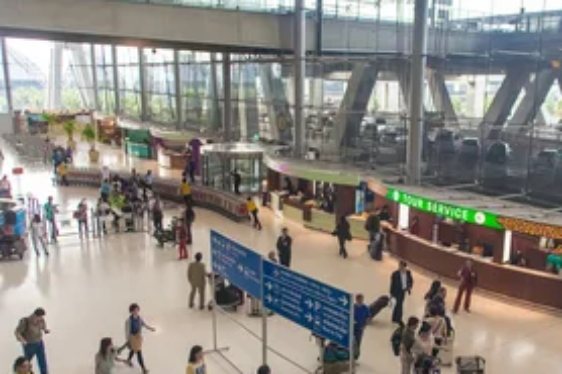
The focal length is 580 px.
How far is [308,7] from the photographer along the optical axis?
22.4 m

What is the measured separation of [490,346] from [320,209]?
10.2 meters

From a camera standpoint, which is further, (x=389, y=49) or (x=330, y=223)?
(x=389, y=49)

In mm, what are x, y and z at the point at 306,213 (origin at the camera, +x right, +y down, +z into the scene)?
(978, 977, 20599)

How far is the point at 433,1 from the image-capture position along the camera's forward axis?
1746 centimetres

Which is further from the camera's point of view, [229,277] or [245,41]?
[245,41]

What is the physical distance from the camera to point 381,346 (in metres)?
10.8

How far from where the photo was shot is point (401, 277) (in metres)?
11.5

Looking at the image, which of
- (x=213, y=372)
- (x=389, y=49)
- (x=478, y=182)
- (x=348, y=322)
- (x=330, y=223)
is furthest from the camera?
(x=389, y=49)

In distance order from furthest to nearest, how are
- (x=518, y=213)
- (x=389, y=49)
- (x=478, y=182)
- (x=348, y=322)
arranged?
(x=389, y=49) → (x=478, y=182) → (x=518, y=213) → (x=348, y=322)

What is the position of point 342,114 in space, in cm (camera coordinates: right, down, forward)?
(232, -261, 2099)

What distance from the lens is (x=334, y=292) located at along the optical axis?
7.43 m

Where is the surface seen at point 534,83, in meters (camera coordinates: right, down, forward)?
(6.59, -2.65, 14.50)

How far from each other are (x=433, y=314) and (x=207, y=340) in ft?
14.1

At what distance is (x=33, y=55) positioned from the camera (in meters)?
64.0

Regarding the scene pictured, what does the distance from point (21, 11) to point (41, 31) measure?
2.57ft

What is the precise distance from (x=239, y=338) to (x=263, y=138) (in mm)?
16384

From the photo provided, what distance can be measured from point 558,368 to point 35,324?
877cm

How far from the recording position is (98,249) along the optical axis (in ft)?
57.6

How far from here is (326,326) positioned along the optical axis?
751 cm

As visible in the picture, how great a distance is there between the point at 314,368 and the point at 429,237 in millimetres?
6788

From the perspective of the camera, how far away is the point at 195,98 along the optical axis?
33300 mm
